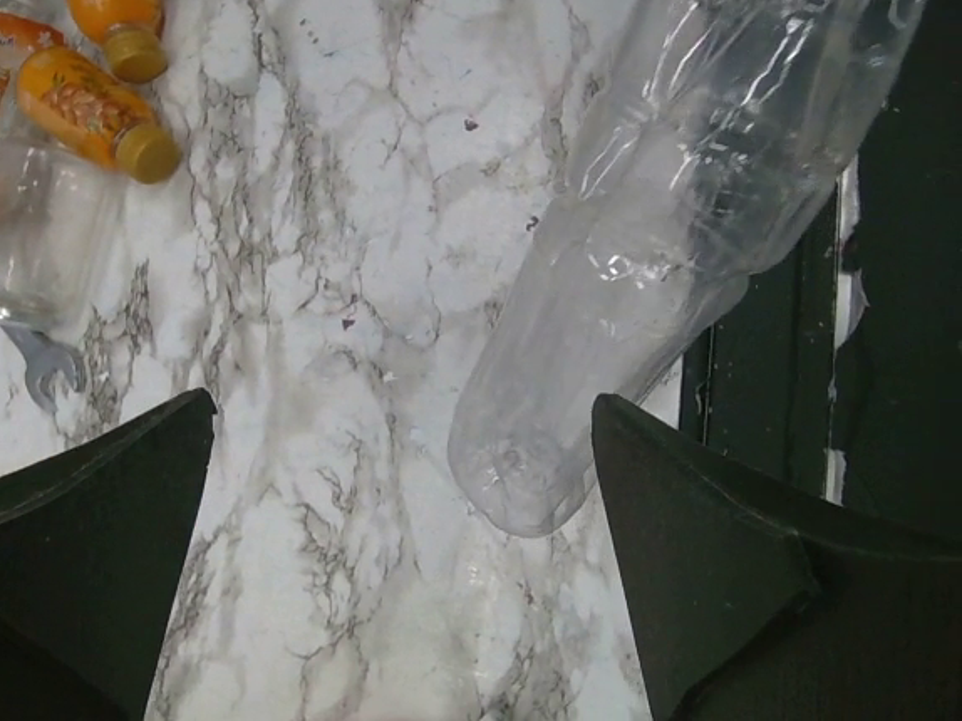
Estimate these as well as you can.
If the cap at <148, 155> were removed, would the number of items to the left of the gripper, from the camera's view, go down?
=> yes
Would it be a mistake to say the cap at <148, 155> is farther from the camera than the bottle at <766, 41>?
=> no
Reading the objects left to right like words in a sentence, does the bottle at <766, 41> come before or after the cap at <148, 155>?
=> after
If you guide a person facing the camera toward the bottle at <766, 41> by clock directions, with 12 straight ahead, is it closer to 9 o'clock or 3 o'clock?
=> 9 o'clock
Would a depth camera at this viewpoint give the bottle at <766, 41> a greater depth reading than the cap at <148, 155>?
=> no
